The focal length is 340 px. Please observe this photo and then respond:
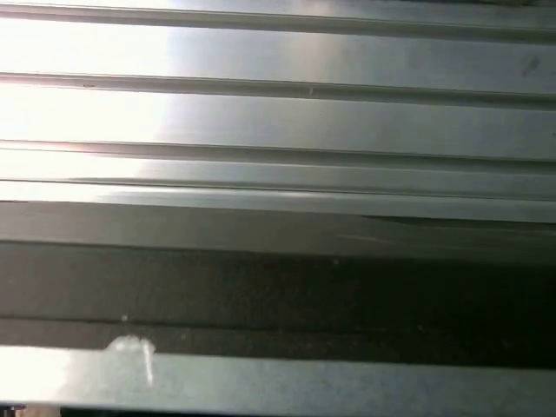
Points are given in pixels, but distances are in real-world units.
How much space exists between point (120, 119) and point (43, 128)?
1.88 inches

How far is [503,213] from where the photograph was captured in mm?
224

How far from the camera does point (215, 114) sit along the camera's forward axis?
212mm

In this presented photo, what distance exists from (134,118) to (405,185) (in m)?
0.175

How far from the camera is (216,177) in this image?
0.218 metres

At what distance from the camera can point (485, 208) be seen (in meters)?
0.224

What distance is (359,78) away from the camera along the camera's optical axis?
21.1cm

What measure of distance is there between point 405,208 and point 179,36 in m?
0.177

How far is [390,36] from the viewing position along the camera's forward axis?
209 mm

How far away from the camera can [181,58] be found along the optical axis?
0.207 meters

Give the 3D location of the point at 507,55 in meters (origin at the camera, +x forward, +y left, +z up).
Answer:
(0.210, -0.142, 0.098)

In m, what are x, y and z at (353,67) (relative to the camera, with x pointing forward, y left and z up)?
(0.210, -0.046, 0.090)

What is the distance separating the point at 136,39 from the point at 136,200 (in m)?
0.097

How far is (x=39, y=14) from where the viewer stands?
201mm

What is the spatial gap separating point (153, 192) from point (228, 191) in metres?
0.048

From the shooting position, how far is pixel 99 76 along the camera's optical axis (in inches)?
8.09

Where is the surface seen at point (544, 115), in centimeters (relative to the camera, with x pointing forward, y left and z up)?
(21.5, -16.8, 6.2)

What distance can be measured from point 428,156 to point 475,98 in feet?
0.150
